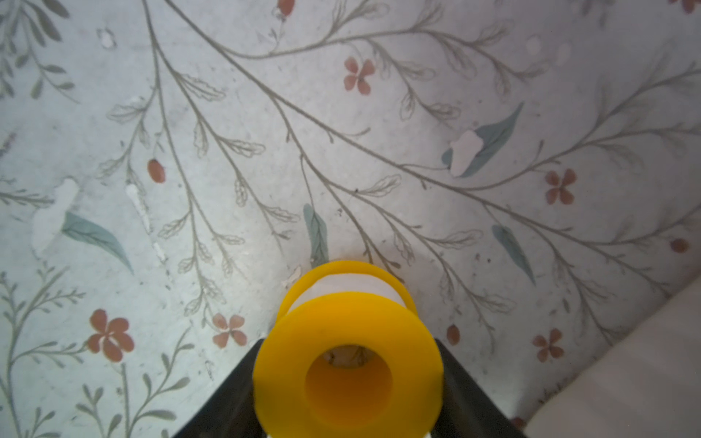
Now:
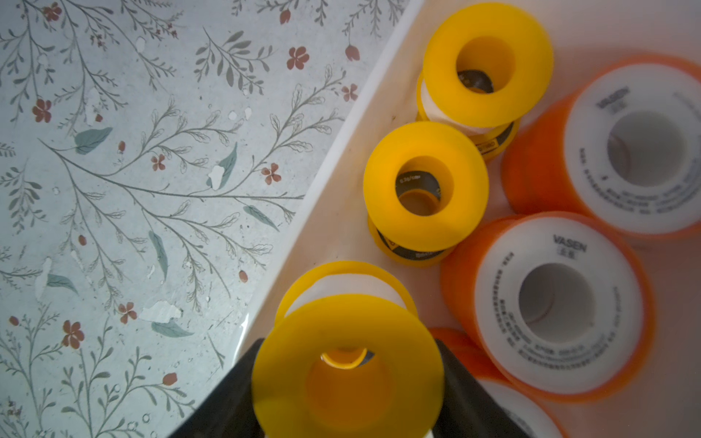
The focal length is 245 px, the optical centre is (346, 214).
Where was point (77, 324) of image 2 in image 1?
[121, 322]
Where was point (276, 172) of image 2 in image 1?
[569, 187]
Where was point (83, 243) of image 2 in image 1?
[158, 178]
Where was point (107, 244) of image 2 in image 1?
[211, 198]
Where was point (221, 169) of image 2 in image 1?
[478, 142]
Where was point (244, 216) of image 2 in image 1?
[489, 242]
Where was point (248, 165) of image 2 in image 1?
[527, 154]
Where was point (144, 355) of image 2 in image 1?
hidden
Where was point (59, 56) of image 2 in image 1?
out of view
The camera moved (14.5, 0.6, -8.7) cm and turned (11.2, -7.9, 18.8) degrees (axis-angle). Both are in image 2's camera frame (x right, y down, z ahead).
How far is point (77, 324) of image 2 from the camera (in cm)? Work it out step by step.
In image 1: (121, 322)
Lens distortion: small
Corrected for the turn = (121, 322) rotated by (-11.2, 7.9, -18.8) degrees = (205, 436)
Parallax in x = 205 - 77 = 128 px
Pixels from centre = 205 - 346 = -141 px
Depth = (focal length · move right - pixels from centre · move ahead) / parallax = (245 · 14.5 - (-141) · (-8.7)) / 128 = (3552.5 - 1226.7) / 128 = 2325.8 / 128 = 18.2 cm
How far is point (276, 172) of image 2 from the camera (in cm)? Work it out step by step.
In image 1: (569, 187)
Lens distortion: small
Corrected for the turn = (569, 187) rotated by (-11.2, 7.9, -18.8) degrees = (614, 150)
Parallax in x = 614 - 276 = 338 px
Pixels from centre = 614 - 346 = 268 px
Depth = (focal length · move right - pixels from centre · move ahead) / parallax = (245 · 14.5 - 268 · (-8.7)) / 338 = (3552.5 - (-2331.6)) / 338 = 5884.1 / 338 = 17.4 cm
